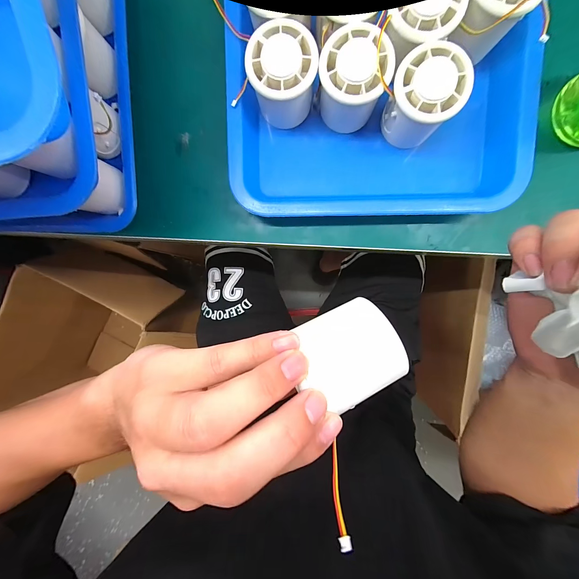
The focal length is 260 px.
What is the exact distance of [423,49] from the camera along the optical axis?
7.71 inches

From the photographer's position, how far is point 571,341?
126 mm

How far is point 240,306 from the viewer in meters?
0.469

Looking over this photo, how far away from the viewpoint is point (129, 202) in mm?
253

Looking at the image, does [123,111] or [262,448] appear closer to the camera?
[262,448]

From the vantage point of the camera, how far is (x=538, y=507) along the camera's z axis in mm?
243

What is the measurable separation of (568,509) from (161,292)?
80.6 cm

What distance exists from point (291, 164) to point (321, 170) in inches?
1.27

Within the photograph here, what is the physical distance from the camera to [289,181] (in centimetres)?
27.2

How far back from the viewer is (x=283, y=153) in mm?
264

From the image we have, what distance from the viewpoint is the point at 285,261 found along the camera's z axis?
1.012 metres

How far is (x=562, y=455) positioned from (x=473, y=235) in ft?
0.667

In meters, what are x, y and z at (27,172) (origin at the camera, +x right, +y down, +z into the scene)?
(-0.218, -0.097, 0.213)

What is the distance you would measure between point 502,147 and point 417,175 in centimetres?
7.0

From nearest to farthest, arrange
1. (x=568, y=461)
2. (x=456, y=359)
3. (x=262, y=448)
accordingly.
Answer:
1. (x=262, y=448)
2. (x=568, y=461)
3. (x=456, y=359)

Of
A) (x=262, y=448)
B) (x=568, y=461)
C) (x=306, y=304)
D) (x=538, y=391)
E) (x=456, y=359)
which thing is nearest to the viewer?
(x=262, y=448)

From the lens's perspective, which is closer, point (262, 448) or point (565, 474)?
point (262, 448)

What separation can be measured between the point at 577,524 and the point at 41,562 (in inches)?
16.85

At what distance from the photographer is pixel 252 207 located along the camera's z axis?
240mm

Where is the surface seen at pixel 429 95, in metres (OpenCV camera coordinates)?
(0.107, -0.148, 0.197)

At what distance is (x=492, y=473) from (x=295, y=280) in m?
0.829

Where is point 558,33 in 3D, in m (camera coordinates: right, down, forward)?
(0.328, -0.312, 0.315)

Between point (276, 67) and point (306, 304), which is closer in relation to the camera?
point (276, 67)
